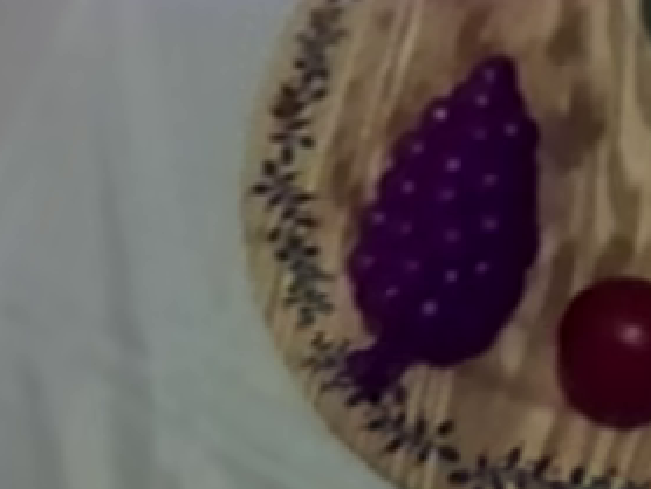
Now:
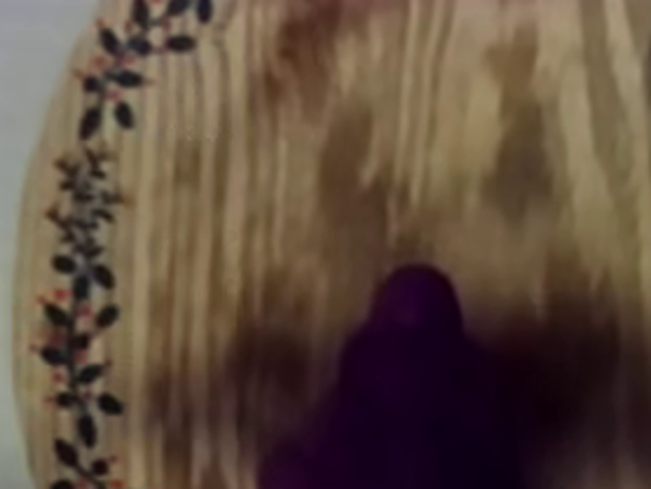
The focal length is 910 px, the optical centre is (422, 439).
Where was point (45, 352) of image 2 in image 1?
[275, 110]
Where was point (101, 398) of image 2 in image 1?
[303, 138]
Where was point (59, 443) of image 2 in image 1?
[267, 162]
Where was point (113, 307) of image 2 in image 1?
[324, 89]
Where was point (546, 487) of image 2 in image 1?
[553, 205]
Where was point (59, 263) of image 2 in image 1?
[297, 64]
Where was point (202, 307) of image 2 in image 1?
[376, 95]
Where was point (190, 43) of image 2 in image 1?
out of view
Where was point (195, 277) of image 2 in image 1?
[376, 79]
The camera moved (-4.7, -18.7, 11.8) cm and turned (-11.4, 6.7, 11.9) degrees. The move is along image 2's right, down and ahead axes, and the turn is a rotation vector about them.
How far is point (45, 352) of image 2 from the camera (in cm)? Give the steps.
Same point in image 1: (275, 110)
Lens distortion: too large to triangulate
Estimated depth ≈ 24.4 cm
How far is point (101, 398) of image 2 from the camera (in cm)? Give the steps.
Same point in image 1: (303, 138)
Lens distortion: too large to triangulate
Estimated depth ≈ 24.4 cm
